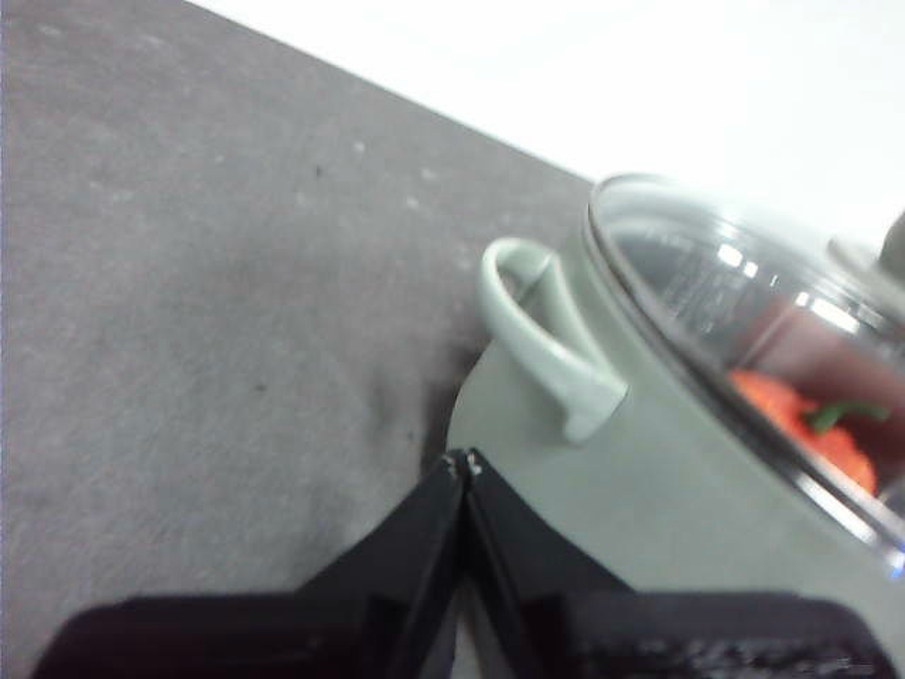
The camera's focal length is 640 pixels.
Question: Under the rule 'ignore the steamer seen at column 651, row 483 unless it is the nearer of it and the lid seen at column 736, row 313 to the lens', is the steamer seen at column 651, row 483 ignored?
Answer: no

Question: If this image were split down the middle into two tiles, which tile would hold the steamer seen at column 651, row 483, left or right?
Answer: right

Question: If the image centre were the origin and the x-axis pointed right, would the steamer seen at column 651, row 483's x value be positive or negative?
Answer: positive

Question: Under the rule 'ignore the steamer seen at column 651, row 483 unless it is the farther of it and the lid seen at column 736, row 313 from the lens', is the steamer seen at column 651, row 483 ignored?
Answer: yes

